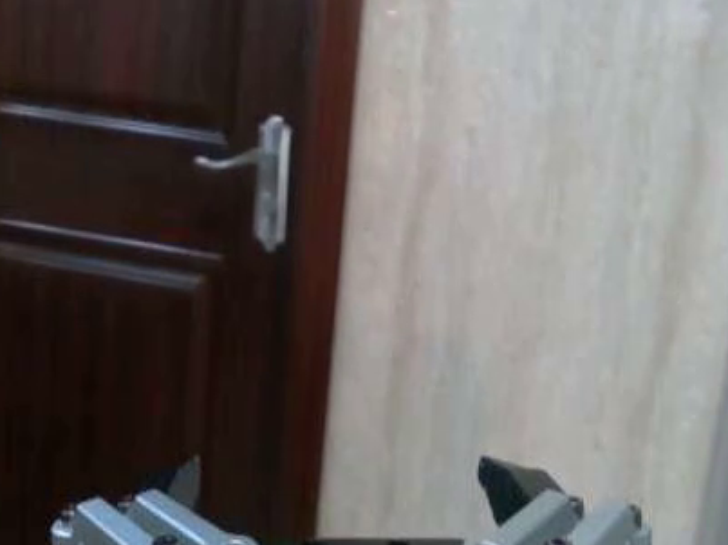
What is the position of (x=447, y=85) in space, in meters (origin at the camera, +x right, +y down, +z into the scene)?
(0.106, -0.183, 0.776)

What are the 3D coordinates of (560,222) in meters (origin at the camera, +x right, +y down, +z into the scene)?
(0.256, -0.049, 0.795)

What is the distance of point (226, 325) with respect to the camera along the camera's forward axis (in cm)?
91.9

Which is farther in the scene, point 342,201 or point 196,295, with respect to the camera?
point 196,295

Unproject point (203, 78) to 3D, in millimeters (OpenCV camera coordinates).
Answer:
(-247, -223, 877)

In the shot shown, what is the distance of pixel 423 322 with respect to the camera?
2.655ft

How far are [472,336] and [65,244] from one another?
64.3 centimetres

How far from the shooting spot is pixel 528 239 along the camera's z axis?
79.7cm

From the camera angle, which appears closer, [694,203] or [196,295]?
[694,203]

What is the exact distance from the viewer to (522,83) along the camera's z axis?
0.775m

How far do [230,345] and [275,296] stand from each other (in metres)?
0.096

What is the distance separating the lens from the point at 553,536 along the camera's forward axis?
154 mm

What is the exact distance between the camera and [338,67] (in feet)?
2.478

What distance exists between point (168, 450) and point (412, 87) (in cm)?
58.5

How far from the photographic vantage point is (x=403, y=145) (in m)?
0.785

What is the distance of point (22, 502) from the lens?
96.4 centimetres

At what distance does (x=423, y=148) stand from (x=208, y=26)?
1.180ft

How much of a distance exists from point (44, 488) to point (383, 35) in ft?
2.607

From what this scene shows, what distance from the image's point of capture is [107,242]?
90.6cm

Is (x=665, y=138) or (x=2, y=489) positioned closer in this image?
(x=665, y=138)

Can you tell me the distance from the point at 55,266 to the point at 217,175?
296mm
